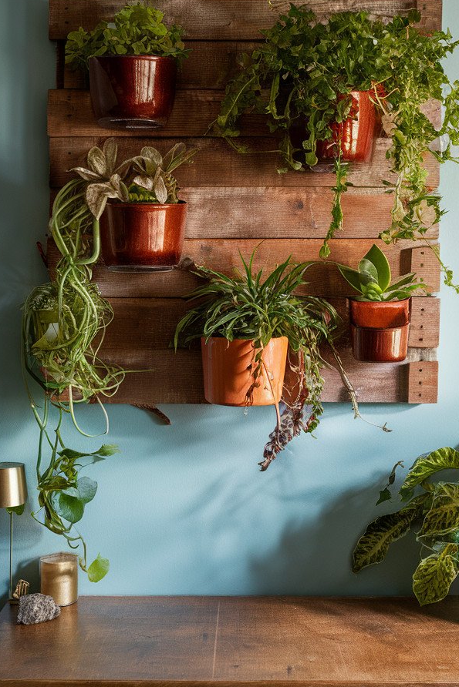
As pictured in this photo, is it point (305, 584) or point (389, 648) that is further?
point (305, 584)

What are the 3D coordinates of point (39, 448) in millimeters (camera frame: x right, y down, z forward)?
(-478, 264, 1933)

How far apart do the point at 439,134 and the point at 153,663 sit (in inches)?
52.7

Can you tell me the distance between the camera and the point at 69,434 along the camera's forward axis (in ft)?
6.66

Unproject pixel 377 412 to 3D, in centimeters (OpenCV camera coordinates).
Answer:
(39, 18, 202)

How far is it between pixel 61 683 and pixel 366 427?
957 mm

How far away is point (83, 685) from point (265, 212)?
1160 mm

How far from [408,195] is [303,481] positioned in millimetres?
793

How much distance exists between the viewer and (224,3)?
1893 millimetres

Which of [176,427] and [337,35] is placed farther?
[176,427]

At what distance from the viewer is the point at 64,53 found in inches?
75.9

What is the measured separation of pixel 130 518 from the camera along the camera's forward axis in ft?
6.70

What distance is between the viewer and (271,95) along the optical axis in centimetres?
172

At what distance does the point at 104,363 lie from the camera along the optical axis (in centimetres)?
197

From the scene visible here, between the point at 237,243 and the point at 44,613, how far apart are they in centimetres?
102

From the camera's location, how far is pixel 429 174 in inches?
76.1

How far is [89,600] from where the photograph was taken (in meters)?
2.01

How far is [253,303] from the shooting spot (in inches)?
69.6

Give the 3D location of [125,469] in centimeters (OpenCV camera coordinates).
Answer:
(-28, 33, 203)

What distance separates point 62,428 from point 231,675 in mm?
772
